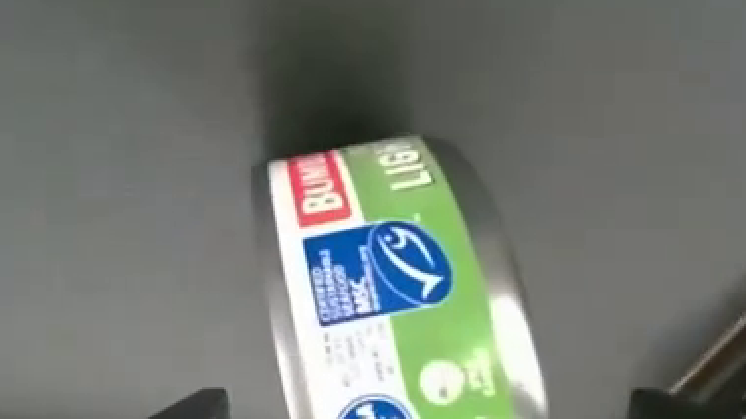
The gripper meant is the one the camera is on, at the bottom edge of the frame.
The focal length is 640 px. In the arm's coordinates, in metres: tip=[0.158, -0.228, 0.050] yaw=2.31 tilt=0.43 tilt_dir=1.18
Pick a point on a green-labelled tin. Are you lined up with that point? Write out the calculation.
Green-labelled tin: pixel (412, 372)
Going straight down, the gripper lands at: (425, 413)
Gap right in the picture: about -0.003 m
Gap up in the picture: about 0.012 m
Picture right, in the arm's axes = (cos(yaw), sin(yaw)) = (cos(2.31), sin(2.31)) = (-0.674, 0.739)
Picture up, in the arm's axes = (-sin(yaw), cos(yaw)) = (-0.739, -0.674)
Move = gap right * picture right + gap up * picture up = -0.003 * (-0.674, 0.739) + 0.012 * (-0.739, -0.674) = (-0.007, -0.010) m
Goal = tip + move = (0.158, -0.228) + (-0.007, -0.010) = (0.151, -0.238) m
Distance to move = sqrt((-0.007)^2 + (-0.010)^2) = 0.012 m
Lined up (within 0.02 m)? 0.012 < 0.02, so yes
